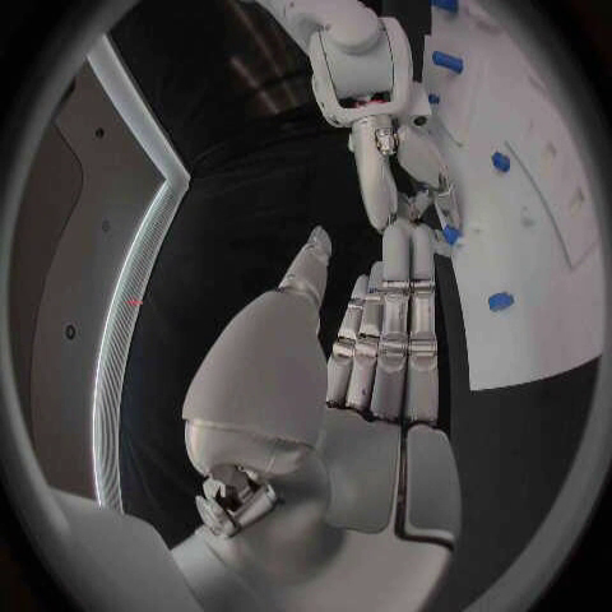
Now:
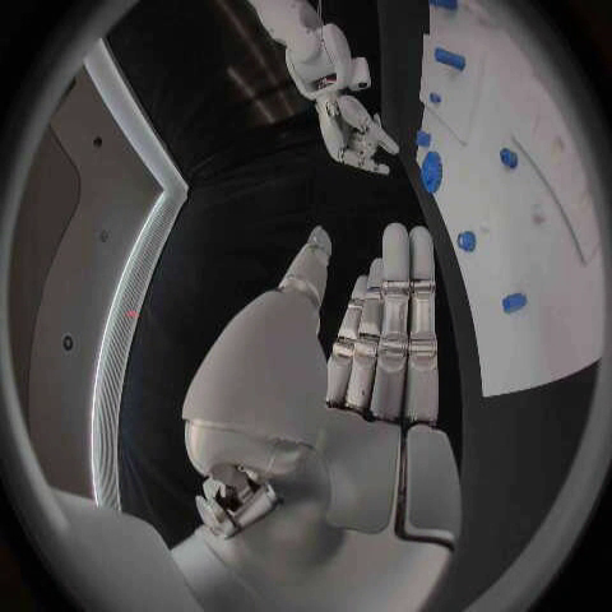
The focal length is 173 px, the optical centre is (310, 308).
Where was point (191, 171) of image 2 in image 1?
[193, 160]
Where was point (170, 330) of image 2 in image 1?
[171, 319]
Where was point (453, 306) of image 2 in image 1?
[445, 304]
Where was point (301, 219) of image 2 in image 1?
[301, 211]
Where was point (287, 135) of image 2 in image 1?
[290, 127]
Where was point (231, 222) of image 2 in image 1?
[232, 213]
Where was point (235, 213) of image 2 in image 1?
[236, 204]
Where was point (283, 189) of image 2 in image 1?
[285, 181]
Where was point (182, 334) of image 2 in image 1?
[183, 323]
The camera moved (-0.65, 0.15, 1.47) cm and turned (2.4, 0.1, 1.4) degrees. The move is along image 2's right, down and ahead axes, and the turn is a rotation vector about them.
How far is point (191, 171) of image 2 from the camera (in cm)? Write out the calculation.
Match in image 1: (193, 160)
Lens distortion: too large to triangulate
Depth by eye ~ 117.3 cm
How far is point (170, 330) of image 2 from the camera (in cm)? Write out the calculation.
Match in image 1: (171, 319)
Lens distortion: too large to triangulate
Depth by eye ~ 75.5 cm
